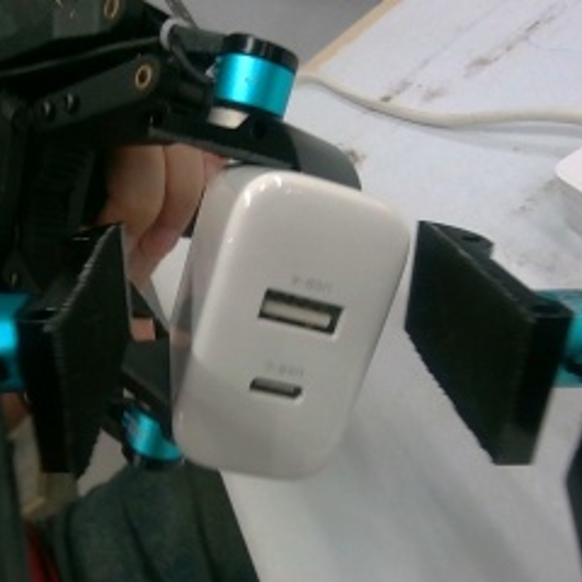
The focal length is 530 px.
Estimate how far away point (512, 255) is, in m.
0.234
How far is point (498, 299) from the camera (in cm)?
8.5
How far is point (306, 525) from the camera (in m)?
0.208
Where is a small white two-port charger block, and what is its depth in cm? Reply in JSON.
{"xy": [301, 243], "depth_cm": 10.0}
